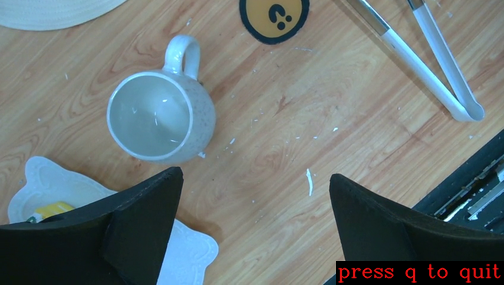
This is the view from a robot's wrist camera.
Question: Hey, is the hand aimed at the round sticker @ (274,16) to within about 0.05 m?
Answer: yes

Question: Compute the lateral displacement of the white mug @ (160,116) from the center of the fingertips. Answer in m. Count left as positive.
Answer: +0.116

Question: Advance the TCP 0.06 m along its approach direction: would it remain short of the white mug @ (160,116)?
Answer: yes

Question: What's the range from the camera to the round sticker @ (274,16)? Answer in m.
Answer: 0.302

